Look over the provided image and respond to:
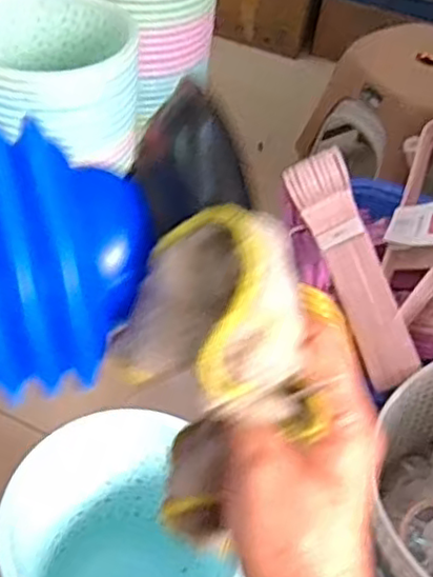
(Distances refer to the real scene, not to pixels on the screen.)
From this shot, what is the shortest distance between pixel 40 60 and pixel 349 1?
97.2cm

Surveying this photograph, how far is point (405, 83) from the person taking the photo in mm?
1283

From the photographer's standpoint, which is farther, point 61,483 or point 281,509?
point 61,483

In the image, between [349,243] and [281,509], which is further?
[349,243]

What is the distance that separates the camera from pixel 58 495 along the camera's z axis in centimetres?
71.0

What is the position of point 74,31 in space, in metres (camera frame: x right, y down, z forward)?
(-0.225, -0.405, 1.079)

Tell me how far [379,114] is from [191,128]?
1031mm

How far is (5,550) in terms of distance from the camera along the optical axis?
0.590 m

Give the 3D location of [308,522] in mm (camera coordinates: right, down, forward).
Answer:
(36, 91, 270)

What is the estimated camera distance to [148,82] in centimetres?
114.0

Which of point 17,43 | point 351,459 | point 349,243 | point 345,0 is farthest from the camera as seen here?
point 345,0

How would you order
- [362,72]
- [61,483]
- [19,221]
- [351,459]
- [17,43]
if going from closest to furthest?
[19,221]
[351,459]
[61,483]
[17,43]
[362,72]

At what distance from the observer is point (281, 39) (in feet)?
6.079

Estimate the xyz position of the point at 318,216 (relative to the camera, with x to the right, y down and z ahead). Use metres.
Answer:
(0.129, -0.091, 0.878)

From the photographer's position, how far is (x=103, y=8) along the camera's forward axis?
1.061 m

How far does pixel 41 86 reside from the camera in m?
0.977

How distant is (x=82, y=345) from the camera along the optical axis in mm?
280

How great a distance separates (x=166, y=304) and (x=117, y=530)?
599 mm

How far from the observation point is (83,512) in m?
0.757

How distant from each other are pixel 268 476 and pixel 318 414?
3.3cm

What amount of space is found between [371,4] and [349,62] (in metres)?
0.517

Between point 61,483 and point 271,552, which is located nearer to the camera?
point 271,552

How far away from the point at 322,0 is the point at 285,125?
398 millimetres
